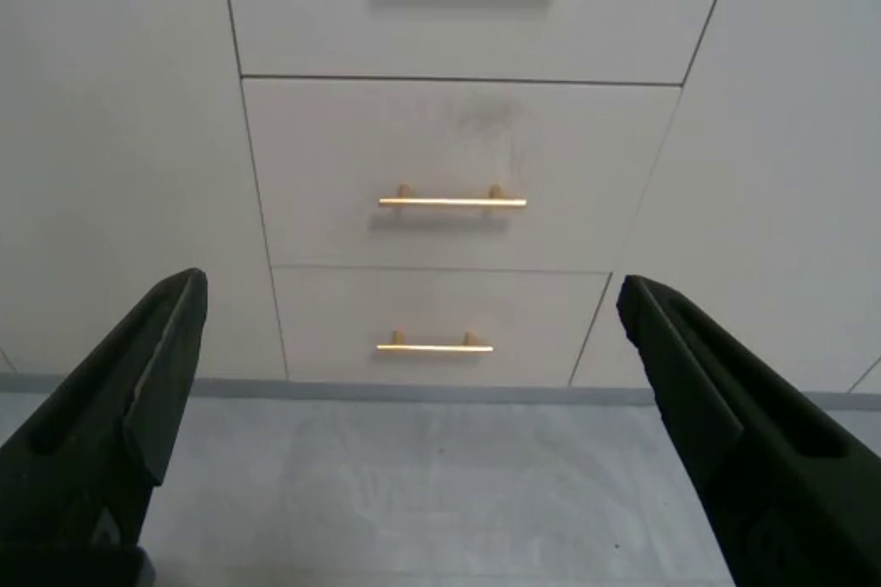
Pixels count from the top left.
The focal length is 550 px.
How far from the camera would you say the pale drawer at pixel column 557, row 142 is? A rough figure will do. Reply in plain English. The estimated depth of the pale drawer at pixel column 557, row 142 from the camera is 58 cm.
Tell me which of the handle at pixel column 404, row 201 and the bottom drawer at pixel column 524, row 311 sits nearer to the lens. Reply in plain English. Between the handle at pixel column 404, row 201 and the bottom drawer at pixel column 524, row 311, the one that comes first in depth is the handle.
What's your best estimate of how long the pale drawer at pixel column 557, row 142 is? A rough figure will do. Reply in plain English. Tip to tip, the pale drawer at pixel column 557, row 142 measures about 43 cm.
The pale drawer at pixel column 557, row 142 to the bottom drawer at pixel column 524, row 311, how far? A rough figure will do. Reply in plain English. As the crow flies, the pale drawer at pixel column 557, row 142 to the bottom drawer at pixel column 524, row 311 is 25 cm.
